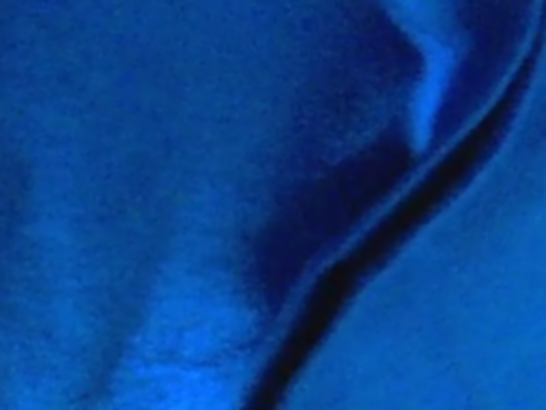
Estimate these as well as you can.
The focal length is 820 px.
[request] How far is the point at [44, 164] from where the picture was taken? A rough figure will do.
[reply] 3 inches
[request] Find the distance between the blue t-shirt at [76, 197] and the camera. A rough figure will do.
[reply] 3 inches
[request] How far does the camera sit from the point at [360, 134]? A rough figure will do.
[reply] 4 inches
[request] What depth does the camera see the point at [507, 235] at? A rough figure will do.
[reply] 5 inches
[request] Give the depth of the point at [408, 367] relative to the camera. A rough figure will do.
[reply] 5 inches
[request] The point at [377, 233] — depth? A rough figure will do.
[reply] 4 inches
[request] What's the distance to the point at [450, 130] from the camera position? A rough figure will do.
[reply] 4 inches
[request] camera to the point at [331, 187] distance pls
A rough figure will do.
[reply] 4 inches
